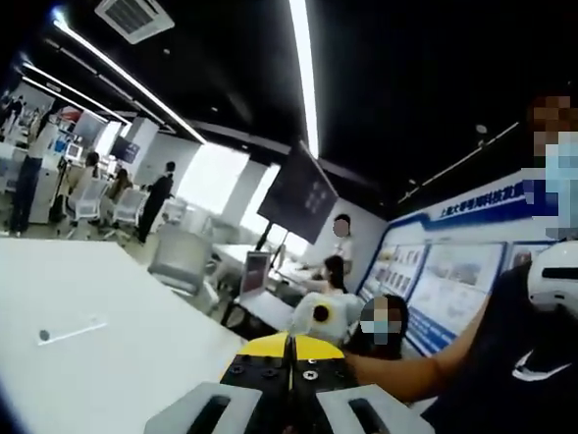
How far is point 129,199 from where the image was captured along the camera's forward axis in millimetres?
2261

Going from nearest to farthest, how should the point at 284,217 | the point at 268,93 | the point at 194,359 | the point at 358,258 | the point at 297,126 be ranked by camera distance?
the point at 194,359, the point at 284,217, the point at 268,93, the point at 297,126, the point at 358,258

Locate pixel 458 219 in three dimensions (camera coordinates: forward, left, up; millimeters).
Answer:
(1676, -1811, 29)

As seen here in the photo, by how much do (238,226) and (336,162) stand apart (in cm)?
257.4

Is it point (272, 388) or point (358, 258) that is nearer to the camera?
point (272, 388)

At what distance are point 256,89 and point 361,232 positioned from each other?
3517mm

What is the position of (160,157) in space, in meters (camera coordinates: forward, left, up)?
(5.235, 3.857, 1.889)

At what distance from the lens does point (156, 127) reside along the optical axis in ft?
16.081

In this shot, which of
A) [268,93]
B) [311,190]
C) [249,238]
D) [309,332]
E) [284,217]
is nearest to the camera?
[309,332]

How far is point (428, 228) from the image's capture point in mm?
2345

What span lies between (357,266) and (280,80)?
149.47 inches

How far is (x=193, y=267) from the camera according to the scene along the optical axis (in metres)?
1.462

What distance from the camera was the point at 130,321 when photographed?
1.562ft

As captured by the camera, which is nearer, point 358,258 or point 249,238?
point 358,258

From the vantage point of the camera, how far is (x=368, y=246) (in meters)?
4.290

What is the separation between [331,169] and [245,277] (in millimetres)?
3286

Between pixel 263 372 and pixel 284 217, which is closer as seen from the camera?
pixel 263 372

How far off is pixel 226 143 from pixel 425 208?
4771mm

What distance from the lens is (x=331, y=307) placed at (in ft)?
0.791

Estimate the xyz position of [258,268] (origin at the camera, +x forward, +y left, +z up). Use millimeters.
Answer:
(1041, 157, -264)

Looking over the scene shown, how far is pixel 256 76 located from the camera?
7.786 feet

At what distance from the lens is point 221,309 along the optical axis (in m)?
2.061

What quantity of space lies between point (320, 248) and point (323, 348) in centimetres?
437.1
